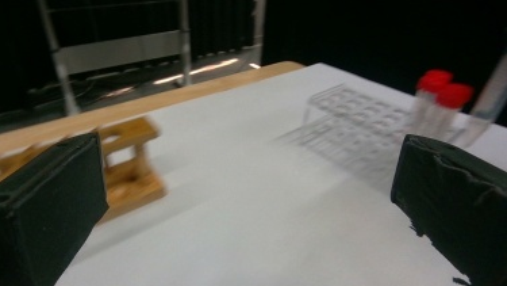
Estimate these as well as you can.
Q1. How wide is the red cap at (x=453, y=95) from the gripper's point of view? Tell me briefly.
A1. Maybe 32 millimeters.

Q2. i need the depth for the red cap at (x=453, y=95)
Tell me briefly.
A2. Roughly 257 millimeters.

